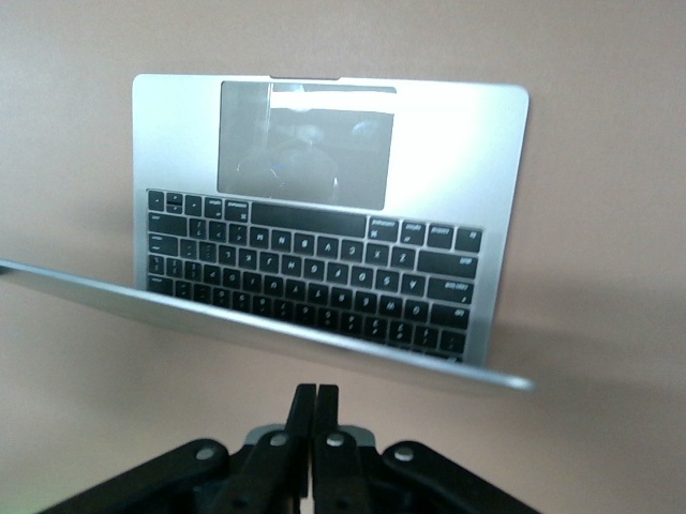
camera depth of the point at (463,328):
11.6 inches
the point at (397,495) z distance from camera:
4.2 inches
farther one between the point at (348,394) and the point at (72,444):
The point at (72,444)
the point at (58,495) depth value:
18.1 inches
